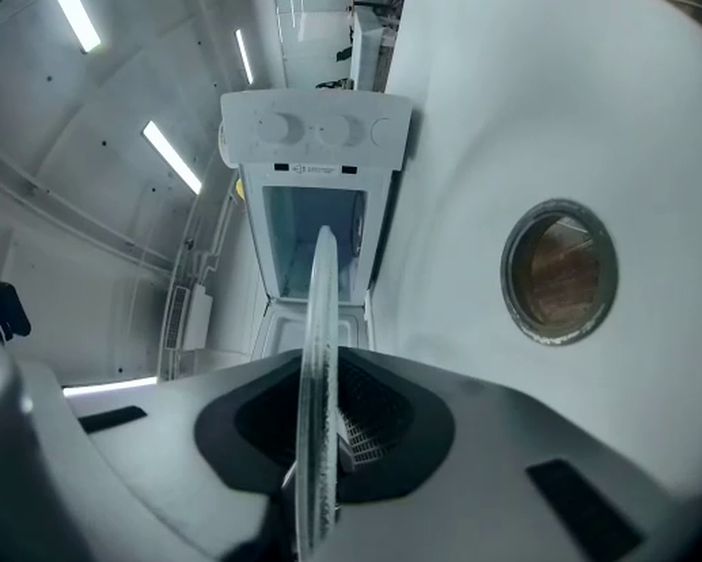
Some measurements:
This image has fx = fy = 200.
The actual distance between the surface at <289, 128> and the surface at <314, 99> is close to 4.6 cm.
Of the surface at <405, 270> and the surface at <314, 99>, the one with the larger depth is the surface at <405, 270>.
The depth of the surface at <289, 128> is 20.2 cm.
